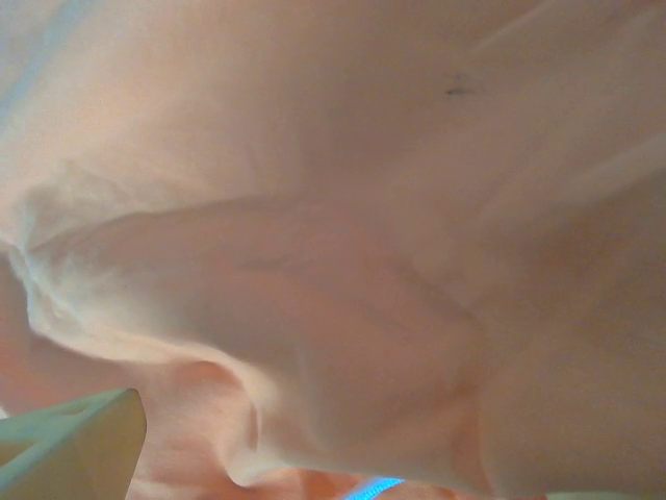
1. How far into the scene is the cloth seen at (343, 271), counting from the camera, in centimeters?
12 cm
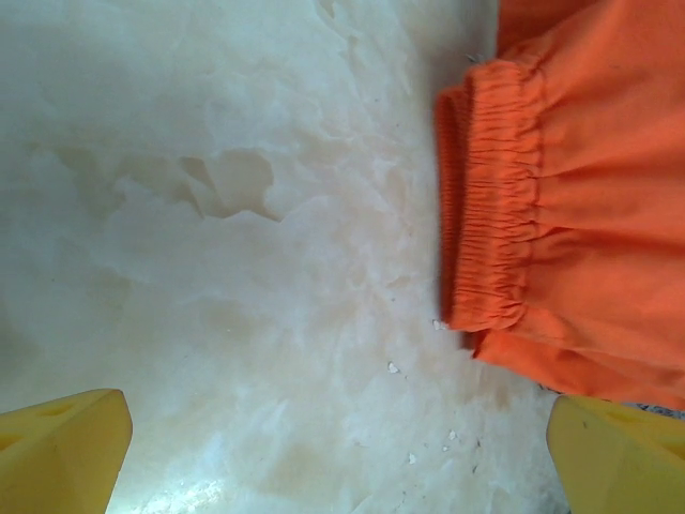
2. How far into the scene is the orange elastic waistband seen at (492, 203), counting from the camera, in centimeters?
25 cm
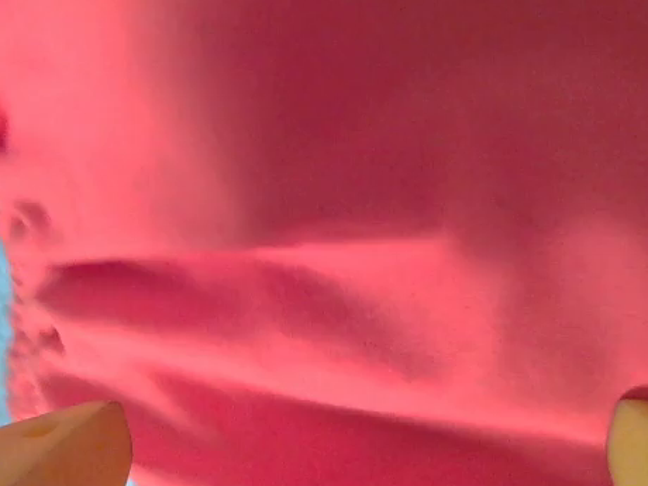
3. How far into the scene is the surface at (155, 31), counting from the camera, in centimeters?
11 cm
